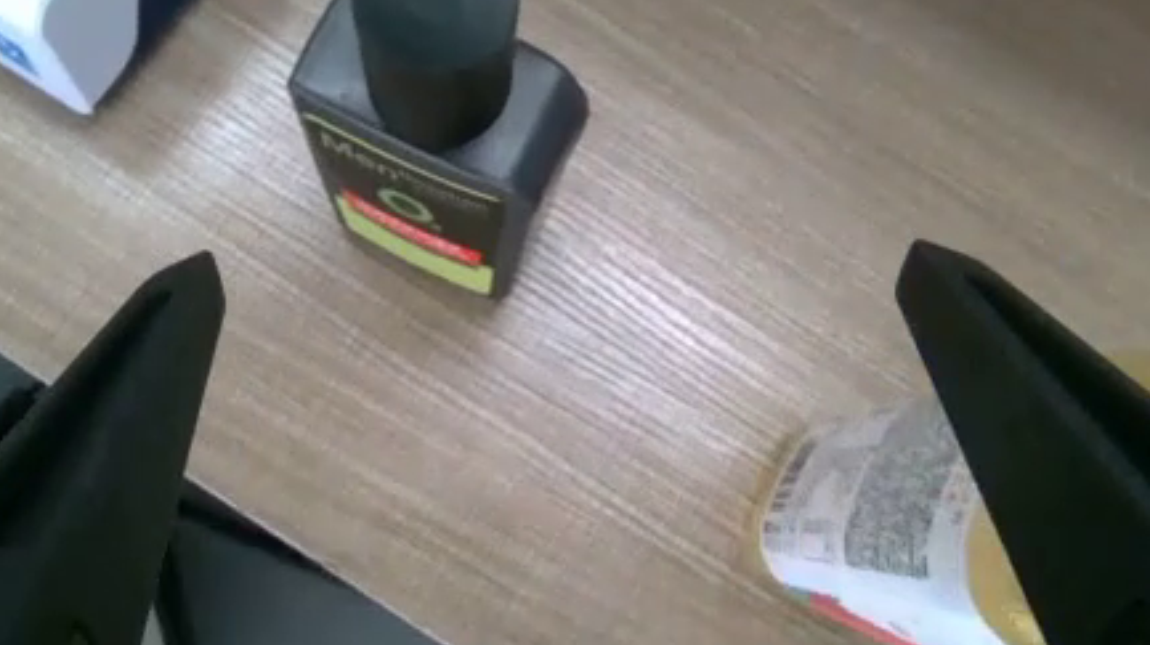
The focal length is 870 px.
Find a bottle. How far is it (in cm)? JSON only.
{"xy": [442, 110], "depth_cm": 17.2}
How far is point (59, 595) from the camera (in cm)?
7.5
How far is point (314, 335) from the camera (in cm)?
28.1
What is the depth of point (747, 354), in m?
0.287
